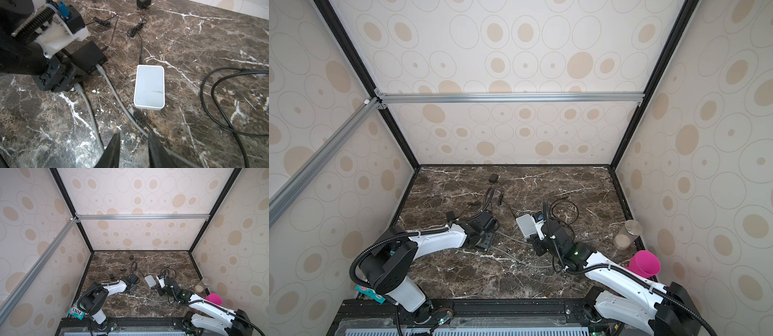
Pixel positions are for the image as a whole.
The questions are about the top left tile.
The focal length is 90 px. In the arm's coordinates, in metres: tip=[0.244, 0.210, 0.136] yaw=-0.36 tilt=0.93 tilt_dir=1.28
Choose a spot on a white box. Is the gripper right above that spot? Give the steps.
White box: at (150, 85)
Going straight down, the gripper lands at: (138, 134)
Offset right in the image ≈ 0.031 m
Offset up in the image ≈ 0.098 m
Image right, in the arm's axes = (cos(yaw), sin(yaw)) = (cos(-0.36), sin(-0.36)) = (0.936, -0.352)
Image up, in the arm's axes = (-sin(yaw), cos(yaw)) = (0.352, 0.936)
Move = offset right * image right + offset up * image up = 0.031 * (0.936, -0.352) + 0.098 * (0.352, 0.936) = (0.064, 0.081) m
Target = tip + move = (0.244, 0.210) + (0.064, 0.081) = (0.308, 0.291) m
Distance to move = sqrt(0.064^2 + 0.081^2) = 0.103 m
Lined up (within 0.02 m)? 0.103 >= 0.02, so no
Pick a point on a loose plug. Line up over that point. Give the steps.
Loose plug: at (131, 110)
Going straight down, the gripper lands at: (138, 134)
Offset right in the image ≈ -0.013 m
Offset up in the image ≈ 0.046 m
Image right, in the arm's axes = (cos(yaw), sin(yaw)) = (cos(-0.36), sin(-0.36)) = (0.936, -0.352)
Image up, in the arm's axes = (-sin(yaw), cos(yaw)) = (0.352, 0.936)
Move = offset right * image right + offset up * image up = -0.013 * (0.936, -0.352) + 0.046 * (0.352, 0.936) = (0.004, 0.048) m
Target = tip + move = (0.244, 0.210) + (0.004, 0.048) = (0.248, 0.258) m
Distance to move = sqrt(0.004^2 + 0.048^2) = 0.048 m
Lined up before moving (within 0.02 m)? 0.048 >= 0.02, so no
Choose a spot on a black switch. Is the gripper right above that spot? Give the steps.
Black switch: at (88, 56)
Going straight down, the gripper lands at: (138, 134)
Offset right in the image ≈ -0.134 m
Offset up in the image ≈ 0.187 m
Image right, in the arm's axes = (cos(yaw), sin(yaw)) = (cos(-0.36), sin(-0.36)) = (0.936, -0.352)
Image up, in the arm's axes = (-sin(yaw), cos(yaw)) = (0.352, 0.936)
Move = offset right * image right + offset up * image up = -0.134 * (0.936, -0.352) + 0.187 * (0.352, 0.936) = (-0.060, 0.222) m
Target = tip + move = (0.244, 0.210) + (-0.060, 0.222) = (0.184, 0.432) m
Distance to move = sqrt((-0.060)^2 + 0.222^2) = 0.230 m
Lined up (within 0.02 m)? 0.230 >= 0.02, so no
